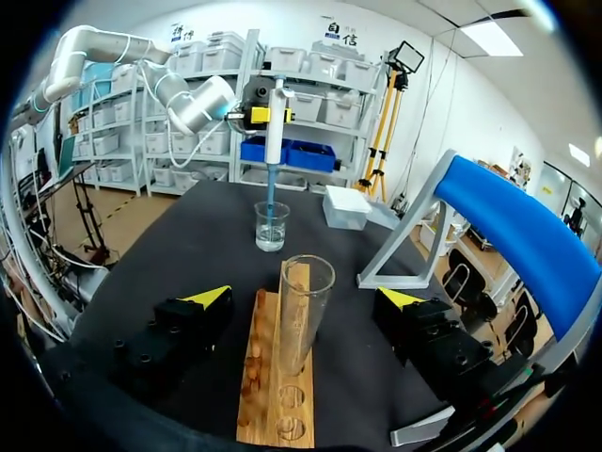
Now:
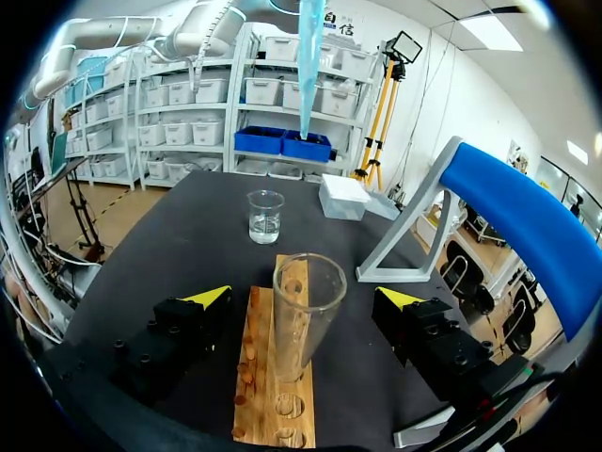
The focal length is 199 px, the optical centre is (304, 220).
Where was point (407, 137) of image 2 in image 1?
[411, 147]
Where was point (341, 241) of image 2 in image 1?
[343, 250]
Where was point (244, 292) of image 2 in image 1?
[250, 296]
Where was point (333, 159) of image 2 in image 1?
[337, 169]
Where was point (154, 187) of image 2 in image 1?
[160, 194]
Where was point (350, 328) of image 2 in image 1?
[350, 331]
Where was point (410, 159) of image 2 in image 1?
[414, 169]
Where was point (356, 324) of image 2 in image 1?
[355, 327]
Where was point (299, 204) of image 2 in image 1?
[303, 214]
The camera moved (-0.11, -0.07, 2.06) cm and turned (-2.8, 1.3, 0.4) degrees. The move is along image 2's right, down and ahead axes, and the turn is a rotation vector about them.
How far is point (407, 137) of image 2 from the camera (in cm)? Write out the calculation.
In image 1: (411, 147)
Lens distortion: too large to triangulate
Depth ≈ 209.9 cm
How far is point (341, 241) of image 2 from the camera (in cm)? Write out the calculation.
In image 1: (343, 250)
Lens distortion: small
With the camera's turn undone = (343, 250) rotated by (2.8, -1.3, -0.4) degrees = (338, 240)
Disparity in x = 338 - 341 = -3 px, too small to triangulate
Depth ≈ 41.3 cm
